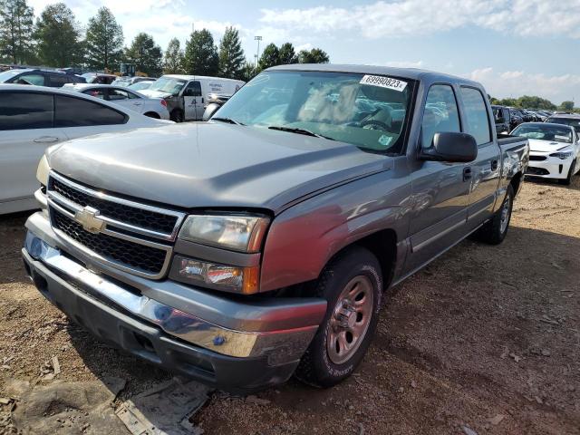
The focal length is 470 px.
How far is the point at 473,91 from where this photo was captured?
458cm

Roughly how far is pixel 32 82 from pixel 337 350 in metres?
14.8

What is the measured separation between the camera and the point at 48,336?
3004 mm

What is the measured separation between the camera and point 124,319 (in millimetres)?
2117

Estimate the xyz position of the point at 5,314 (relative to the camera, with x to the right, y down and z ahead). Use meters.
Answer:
(-1.95, 0.66, 3.24)

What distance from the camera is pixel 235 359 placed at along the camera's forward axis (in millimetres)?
2000

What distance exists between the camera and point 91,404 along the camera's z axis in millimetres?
2443

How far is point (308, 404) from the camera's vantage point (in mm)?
2600

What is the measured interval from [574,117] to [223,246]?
830 inches

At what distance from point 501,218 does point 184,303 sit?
4.97 m

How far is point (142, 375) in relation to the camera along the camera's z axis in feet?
8.89

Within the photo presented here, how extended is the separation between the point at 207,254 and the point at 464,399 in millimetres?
1853

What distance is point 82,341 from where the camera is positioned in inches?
118

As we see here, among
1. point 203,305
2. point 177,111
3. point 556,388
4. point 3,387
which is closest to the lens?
point 203,305

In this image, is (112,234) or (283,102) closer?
(112,234)

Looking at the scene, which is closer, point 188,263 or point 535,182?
point 188,263

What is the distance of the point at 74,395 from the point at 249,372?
109cm

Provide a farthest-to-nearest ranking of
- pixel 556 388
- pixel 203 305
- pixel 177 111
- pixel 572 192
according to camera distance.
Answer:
pixel 177 111 > pixel 572 192 > pixel 556 388 > pixel 203 305

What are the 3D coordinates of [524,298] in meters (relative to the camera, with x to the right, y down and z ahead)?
(2.20, 0.76, 4.43)

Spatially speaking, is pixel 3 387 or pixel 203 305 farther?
pixel 3 387

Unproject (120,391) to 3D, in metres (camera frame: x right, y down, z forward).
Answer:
(-0.92, 0.94, 2.56)

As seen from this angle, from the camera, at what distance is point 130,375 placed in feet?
8.86

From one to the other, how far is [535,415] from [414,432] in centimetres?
80
